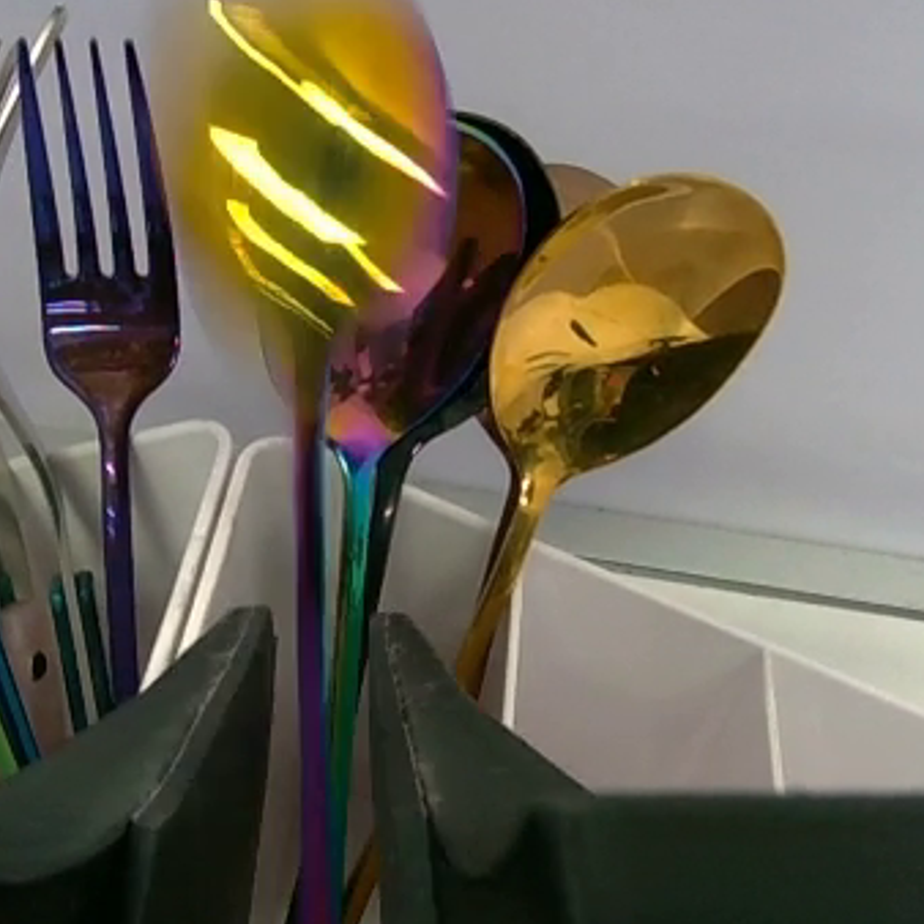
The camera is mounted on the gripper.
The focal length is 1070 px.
If I drag the iridescent spoon at 315,168 straight away from the purple fork at 102,277, which way does it move in the image, right or left? Right.
If the box drawn around the purple fork at 102,277 is expanded until it covers the gold spoon at 638,318 too, which vertical edge of the box stays where it was, the left or right one? Left.
Measuring horizontal pixel position from the image's left edge, is the iridescent spoon at 315,168 nearer to that edge than the dark spoon at 493,168? Yes.
